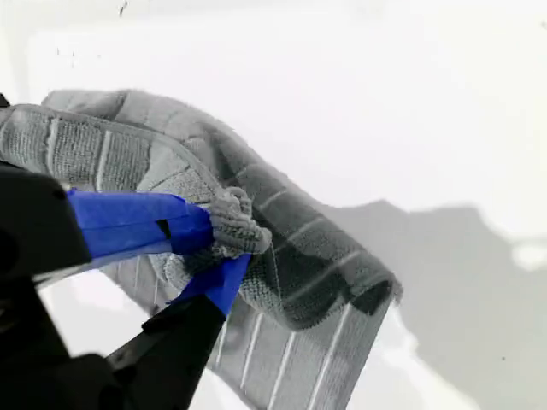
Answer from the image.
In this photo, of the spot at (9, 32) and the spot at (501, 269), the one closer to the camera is the spot at (501, 269).
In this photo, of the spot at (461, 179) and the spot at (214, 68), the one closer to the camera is the spot at (461, 179).
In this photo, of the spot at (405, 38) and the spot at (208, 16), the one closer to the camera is the spot at (405, 38).
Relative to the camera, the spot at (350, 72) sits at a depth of 0.18 m.
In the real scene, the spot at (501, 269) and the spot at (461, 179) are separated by 0.04 m, point to point.
